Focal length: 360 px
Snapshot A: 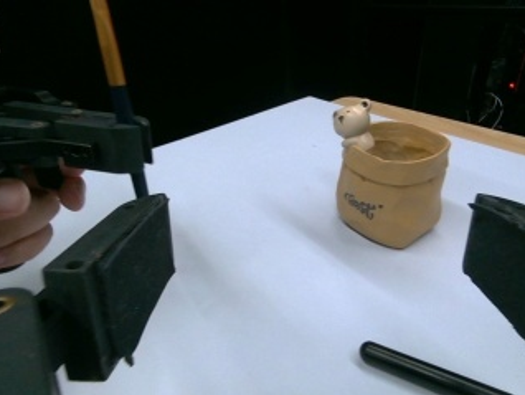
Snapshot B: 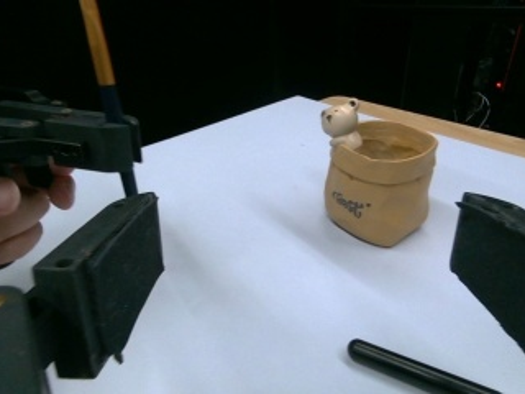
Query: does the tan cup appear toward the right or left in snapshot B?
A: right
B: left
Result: A
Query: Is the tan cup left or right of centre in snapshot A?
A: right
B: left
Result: A
